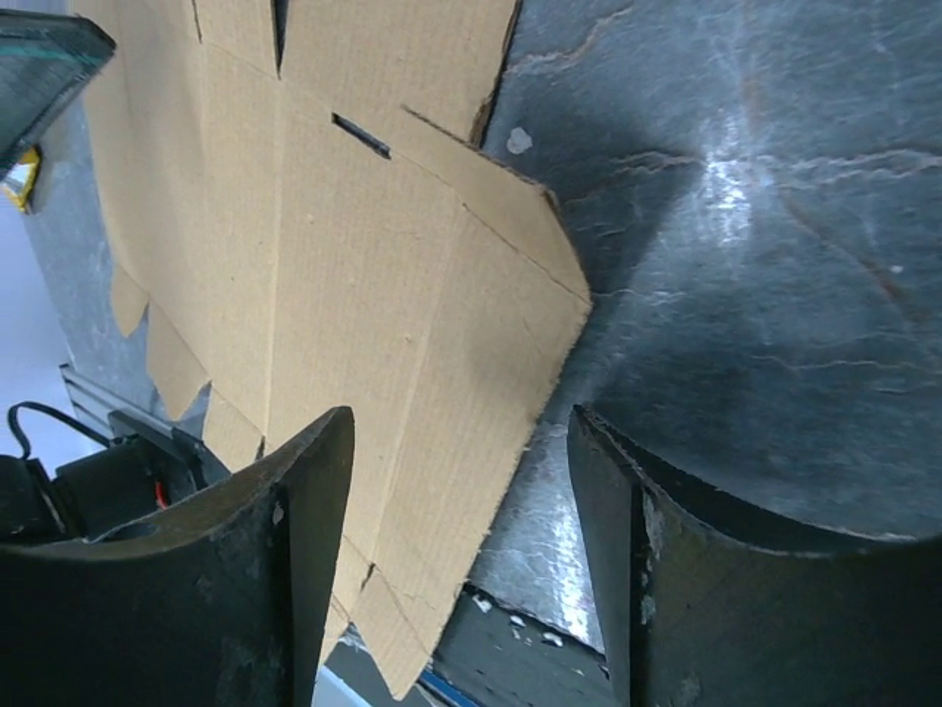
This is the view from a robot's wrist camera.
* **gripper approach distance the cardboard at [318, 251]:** 8.3 cm.
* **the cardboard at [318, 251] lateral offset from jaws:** Left by 5.2 cm.
